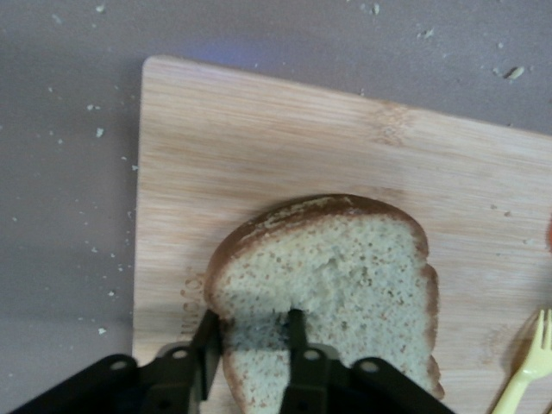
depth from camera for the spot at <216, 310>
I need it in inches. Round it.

6

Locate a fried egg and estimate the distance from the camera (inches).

no fried egg visible

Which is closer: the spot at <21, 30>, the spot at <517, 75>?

spot at <21, 30>

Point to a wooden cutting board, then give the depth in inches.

<259, 138>, 5 inches

